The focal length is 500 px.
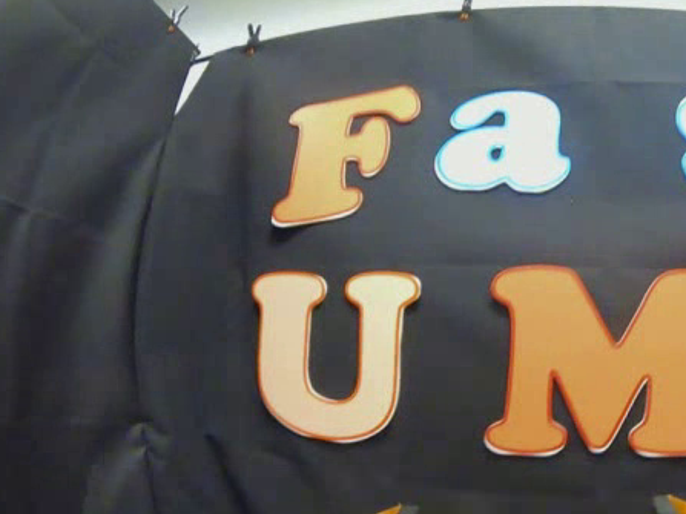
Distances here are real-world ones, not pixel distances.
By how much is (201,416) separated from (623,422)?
0.72m

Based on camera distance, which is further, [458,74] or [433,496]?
[458,74]

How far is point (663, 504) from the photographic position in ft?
0.36

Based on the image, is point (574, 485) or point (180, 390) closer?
point (574, 485)

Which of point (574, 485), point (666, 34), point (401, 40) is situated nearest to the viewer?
point (574, 485)

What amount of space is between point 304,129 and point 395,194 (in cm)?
26.6

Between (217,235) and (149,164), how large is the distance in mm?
250

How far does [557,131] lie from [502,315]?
1.164 feet

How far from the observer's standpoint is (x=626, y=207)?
2.046 feet

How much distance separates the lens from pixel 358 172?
0.86 m

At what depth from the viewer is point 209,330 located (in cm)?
89.2

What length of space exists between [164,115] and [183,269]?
1.411 feet

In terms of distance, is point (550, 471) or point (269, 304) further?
point (269, 304)

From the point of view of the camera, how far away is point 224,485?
31.77 inches

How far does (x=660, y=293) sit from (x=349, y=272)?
0.48 meters

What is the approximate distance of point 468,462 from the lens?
2.075 feet

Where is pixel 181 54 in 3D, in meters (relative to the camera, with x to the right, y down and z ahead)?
(-0.463, -0.573, 1.131)

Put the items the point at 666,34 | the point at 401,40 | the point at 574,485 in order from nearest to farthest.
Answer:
1. the point at 574,485
2. the point at 666,34
3. the point at 401,40

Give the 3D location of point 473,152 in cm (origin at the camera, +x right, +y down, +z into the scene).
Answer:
(20.4, -19.5, 76.3)

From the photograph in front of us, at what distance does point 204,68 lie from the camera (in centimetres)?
110.2

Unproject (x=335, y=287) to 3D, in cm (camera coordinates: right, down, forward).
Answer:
(-1.4, 5.6, 80.0)

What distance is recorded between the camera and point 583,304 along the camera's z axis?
1.989 feet

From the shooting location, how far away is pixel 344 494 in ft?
2.34
